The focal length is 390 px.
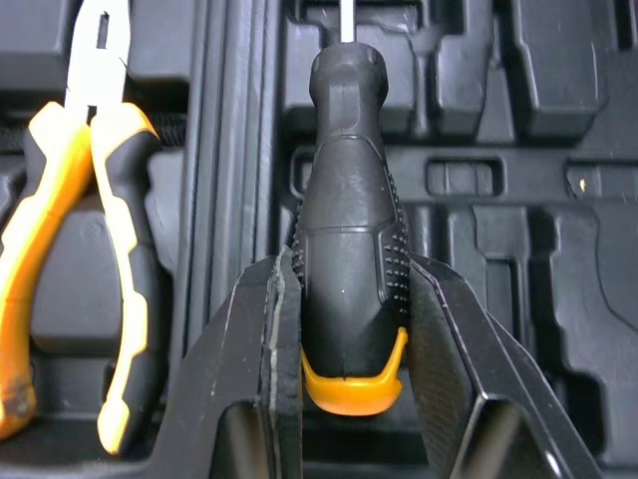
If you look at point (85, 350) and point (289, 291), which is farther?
point (85, 350)

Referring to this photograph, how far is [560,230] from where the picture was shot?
0.11 meters

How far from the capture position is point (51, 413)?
12.0 centimetres

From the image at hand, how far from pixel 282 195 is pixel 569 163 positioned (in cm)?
9.2

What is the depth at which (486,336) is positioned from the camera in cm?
6.4

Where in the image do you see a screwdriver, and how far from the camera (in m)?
(349, 219), 0.082 m

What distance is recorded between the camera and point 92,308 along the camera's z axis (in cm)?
11.3

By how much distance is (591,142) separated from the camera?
12.2 centimetres

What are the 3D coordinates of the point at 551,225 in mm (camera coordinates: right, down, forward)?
(68, -4, 112)

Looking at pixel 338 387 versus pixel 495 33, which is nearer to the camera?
pixel 338 387

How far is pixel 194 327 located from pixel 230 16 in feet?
0.31

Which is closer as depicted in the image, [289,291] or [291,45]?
[289,291]

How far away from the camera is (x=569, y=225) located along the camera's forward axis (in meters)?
0.11

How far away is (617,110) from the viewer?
0.12 meters

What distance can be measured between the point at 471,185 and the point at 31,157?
13.9 cm

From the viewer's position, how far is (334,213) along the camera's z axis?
0.08 meters

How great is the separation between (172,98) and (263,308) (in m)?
0.09

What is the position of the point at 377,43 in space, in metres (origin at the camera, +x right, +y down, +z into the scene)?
(0.019, -0.062, 0.124)
